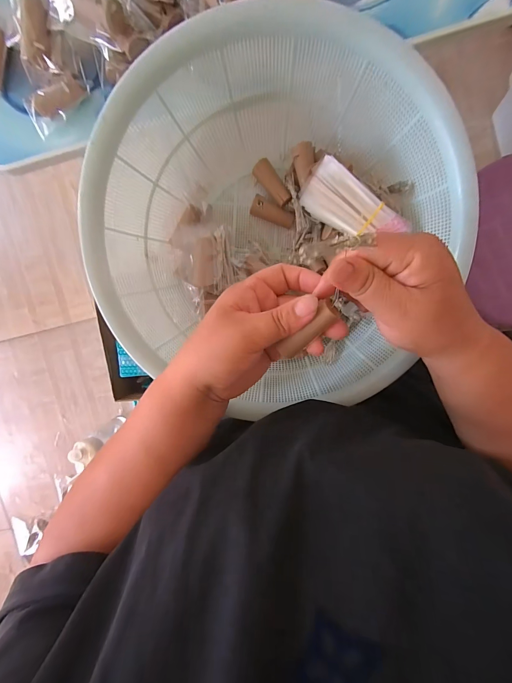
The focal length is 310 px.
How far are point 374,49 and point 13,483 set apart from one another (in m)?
1.428

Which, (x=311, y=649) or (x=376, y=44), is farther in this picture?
(x=376, y=44)

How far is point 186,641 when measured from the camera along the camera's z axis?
0.143 metres

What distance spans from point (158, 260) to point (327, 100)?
228 mm

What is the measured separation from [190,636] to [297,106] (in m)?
0.415

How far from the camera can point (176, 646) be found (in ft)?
0.467

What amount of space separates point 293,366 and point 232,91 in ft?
0.899

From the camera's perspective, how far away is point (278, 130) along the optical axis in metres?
0.336

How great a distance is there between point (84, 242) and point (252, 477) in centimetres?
24.1

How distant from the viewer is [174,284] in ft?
1.223

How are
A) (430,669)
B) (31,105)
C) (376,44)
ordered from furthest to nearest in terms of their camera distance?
(31,105) → (376,44) → (430,669)

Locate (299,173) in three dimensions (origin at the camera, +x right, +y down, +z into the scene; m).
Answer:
(0.045, -0.171, 0.325)

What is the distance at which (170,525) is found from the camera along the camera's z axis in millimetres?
194

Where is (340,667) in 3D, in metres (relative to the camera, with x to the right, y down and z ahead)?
(0.038, 0.146, 0.127)

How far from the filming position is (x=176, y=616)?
0.151 metres

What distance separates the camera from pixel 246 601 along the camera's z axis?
0.146 metres

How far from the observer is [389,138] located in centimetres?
29.8

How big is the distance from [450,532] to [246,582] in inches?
4.29

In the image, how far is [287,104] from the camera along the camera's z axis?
31.1cm

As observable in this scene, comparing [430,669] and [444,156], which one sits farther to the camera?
[444,156]

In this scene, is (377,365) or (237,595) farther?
(377,365)

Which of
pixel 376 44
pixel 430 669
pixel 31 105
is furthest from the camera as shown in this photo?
pixel 31 105

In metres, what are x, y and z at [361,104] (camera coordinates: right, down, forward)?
(0.097, -0.214, 0.288)
